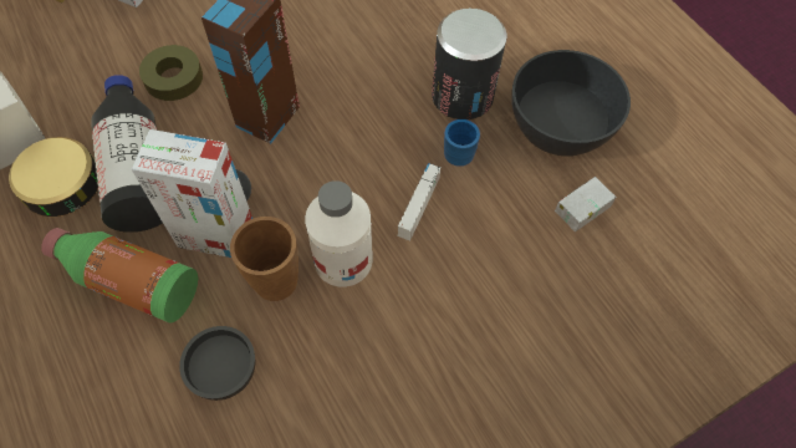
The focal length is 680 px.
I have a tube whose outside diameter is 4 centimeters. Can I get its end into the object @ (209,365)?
yes
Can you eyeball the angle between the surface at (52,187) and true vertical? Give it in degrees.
approximately 90°
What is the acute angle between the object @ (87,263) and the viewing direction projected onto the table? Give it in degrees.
approximately 69°
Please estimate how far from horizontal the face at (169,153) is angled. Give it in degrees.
approximately 0°
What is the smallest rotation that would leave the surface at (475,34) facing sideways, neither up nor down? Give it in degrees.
approximately 90°
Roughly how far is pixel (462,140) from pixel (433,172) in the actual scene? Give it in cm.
approximately 7 centimeters
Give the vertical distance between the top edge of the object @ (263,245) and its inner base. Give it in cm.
approximately 8 centimeters
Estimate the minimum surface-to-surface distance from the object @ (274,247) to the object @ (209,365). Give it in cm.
approximately 4 centimeters
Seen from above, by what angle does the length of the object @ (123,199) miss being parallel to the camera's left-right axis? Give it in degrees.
approximately 73°
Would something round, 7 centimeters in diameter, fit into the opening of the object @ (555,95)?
yes
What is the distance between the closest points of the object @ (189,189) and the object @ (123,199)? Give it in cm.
approximately 1 centimeter
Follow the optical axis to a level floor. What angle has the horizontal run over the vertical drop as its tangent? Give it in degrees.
approximately 29°
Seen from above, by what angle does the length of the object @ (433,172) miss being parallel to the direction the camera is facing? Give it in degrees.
approximately 21°
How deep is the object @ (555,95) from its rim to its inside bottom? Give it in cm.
approximately 4 centimeters
